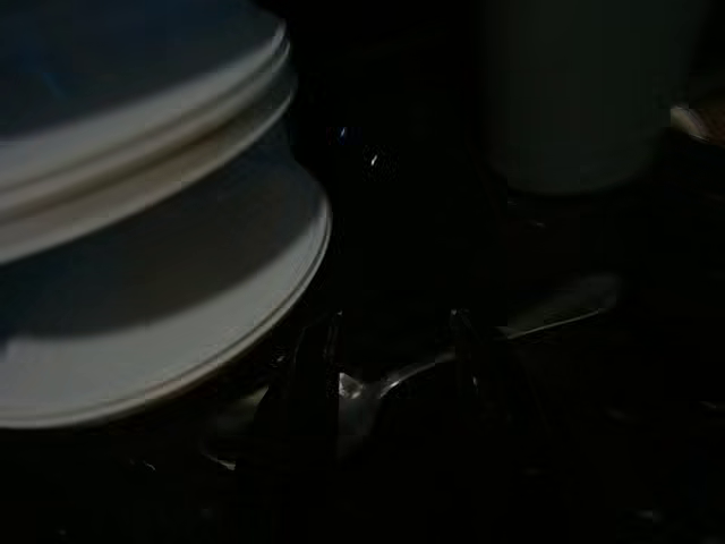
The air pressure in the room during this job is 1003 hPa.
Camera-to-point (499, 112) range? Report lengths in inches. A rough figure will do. 10in
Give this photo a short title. Dishes and utensil in dim light
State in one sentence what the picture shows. The picture shows a dimly lit surface with pale stacked dishes, a shiny spoon-like utensil and a cup-like object.
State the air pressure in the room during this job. The air pressure in the room is 1003 hPa.
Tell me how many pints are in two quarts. There are four pints in two quarts.
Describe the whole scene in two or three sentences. The scene is very dark, with a stack of pale, round-edged dishes on the left. A shiny metal utensil that looks like a spoon lies near the middle, partly behind the dark gripper fingers. A dim, pale, cup-like object stands toward the upper right.
